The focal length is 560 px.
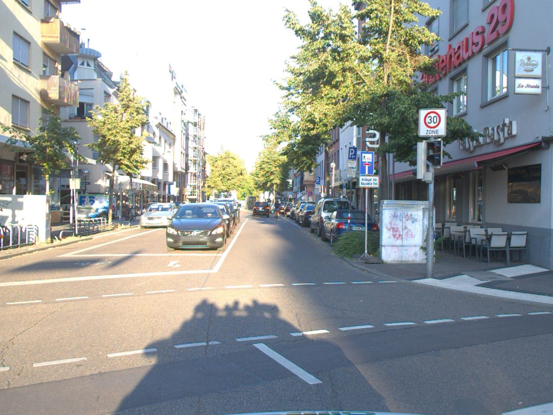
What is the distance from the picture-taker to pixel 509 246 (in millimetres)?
14665

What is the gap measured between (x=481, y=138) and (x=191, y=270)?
9.69 metres

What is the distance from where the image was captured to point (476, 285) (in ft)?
35.7

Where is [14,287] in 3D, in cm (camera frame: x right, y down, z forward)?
(-473, 138, 1031)

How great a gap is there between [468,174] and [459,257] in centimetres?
506

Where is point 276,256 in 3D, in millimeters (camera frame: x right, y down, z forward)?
(9, 1323, 16027)

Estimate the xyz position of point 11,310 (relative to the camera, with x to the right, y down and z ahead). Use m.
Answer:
(-3.76, 1.39, 8.12)

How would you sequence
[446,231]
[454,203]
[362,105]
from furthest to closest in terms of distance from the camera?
[454,203] → [446,231] → [362,105]

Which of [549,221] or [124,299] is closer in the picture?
[124,299]

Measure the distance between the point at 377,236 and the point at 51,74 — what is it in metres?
25.3

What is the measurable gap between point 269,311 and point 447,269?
22.1 ft

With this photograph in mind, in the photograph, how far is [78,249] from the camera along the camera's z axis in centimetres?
1840

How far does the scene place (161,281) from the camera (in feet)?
35.0

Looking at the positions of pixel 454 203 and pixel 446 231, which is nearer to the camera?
pixel 446 231

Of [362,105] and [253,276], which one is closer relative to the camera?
[253,276]

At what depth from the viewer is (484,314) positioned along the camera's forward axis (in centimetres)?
792

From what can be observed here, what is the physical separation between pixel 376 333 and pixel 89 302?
181 inches

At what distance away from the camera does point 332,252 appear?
17.5 metres

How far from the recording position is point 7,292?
9657mm

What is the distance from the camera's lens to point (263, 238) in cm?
2343

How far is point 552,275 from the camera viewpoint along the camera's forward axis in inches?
476

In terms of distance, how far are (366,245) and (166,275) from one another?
270 inches

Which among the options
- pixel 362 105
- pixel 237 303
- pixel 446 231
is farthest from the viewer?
pixel 446 231
